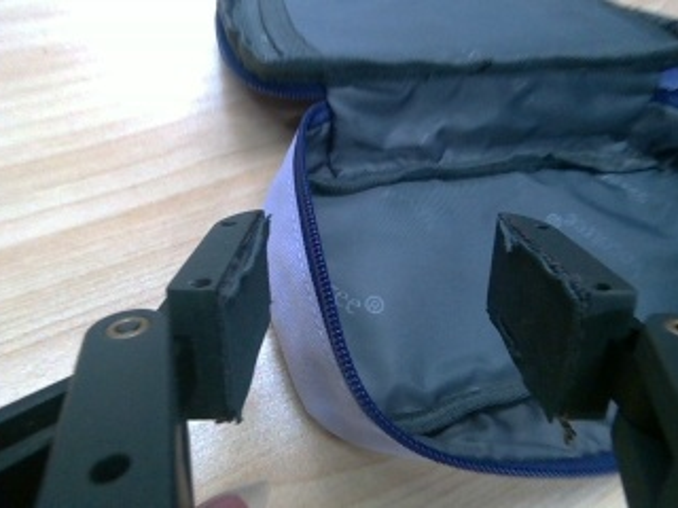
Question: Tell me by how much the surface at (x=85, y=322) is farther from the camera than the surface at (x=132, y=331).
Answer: Estimated 7.4 cm.

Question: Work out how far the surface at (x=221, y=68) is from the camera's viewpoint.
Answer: Somewhere near 20.5 cm.

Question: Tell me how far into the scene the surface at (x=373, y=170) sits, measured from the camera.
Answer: Roughly 18.3 cm from the viewpoint.

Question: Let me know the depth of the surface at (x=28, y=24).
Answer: I'd estimate 19.6 cm.

